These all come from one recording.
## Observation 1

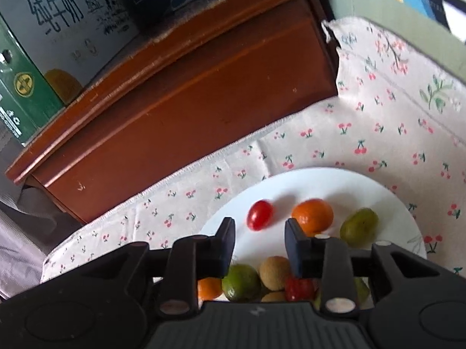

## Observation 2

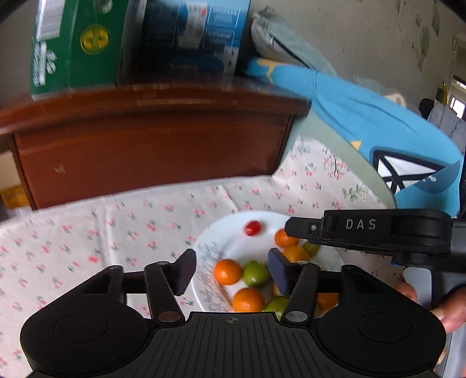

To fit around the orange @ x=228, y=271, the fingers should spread 1.2 inches.
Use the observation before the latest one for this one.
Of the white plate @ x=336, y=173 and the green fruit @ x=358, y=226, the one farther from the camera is the white plate.
